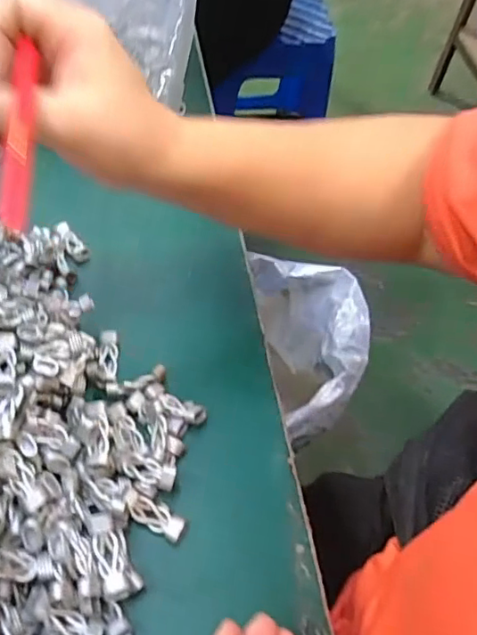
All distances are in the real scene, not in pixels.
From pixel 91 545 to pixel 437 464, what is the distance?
256 millimetres

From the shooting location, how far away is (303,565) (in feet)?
1.077

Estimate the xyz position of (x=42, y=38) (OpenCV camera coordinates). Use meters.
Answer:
(-0.096, -0.134, 0.245)

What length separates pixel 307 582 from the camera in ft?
1.059

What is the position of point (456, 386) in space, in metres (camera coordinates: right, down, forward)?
(0.439, 0.150, 1.233)

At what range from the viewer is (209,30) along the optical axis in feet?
3.906

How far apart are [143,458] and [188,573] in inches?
2.86

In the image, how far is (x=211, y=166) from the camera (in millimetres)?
291

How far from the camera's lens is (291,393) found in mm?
862

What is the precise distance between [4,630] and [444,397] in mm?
1101

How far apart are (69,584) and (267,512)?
13.0cm

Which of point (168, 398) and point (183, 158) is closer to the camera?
point (183, 158)

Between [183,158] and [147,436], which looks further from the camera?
[147,436]

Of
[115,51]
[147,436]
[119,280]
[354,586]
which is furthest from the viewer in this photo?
[119,280]

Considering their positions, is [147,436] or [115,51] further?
[147,436]

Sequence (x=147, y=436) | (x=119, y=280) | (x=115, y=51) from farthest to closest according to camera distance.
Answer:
(x=119, y=280) > (x=147, y=436) > (x=115, y=51)

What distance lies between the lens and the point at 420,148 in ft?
1.056

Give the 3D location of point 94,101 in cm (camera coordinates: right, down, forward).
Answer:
(-7.1, -10.3, 24.8)

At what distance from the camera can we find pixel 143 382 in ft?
1.223

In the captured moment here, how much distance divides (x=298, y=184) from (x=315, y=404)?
275 millimetres

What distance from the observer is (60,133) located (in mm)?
246

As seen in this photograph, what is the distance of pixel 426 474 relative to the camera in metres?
0.418

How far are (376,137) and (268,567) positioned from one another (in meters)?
0.261
